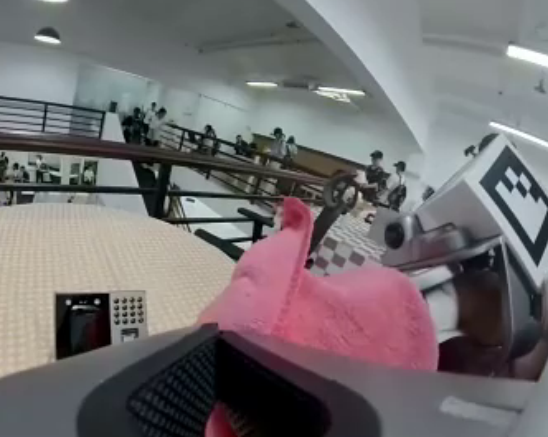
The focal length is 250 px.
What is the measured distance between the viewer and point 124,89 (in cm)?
607.8

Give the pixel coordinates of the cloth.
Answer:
[342, 312]

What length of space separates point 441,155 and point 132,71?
339.48 inches

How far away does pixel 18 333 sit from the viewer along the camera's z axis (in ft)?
1.012

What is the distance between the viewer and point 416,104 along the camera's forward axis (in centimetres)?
447.1

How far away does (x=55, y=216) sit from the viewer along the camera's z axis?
69.8 cm

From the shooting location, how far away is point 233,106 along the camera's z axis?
25.204 feet

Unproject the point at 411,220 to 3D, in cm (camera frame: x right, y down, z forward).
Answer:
(9.0, 0.2, 15.9)

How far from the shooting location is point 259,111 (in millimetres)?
8152

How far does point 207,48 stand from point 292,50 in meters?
2.623

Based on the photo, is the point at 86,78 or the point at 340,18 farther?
the point at 86,78

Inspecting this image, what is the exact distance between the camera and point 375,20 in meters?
2.371

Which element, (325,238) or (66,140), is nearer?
(66,140)

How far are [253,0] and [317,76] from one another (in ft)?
11.196

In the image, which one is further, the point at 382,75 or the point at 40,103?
the point at 40,103

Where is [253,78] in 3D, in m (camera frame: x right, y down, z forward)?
(-0.529, -4.552, 7.387)

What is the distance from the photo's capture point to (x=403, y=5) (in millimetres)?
2744

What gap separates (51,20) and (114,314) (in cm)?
715.2
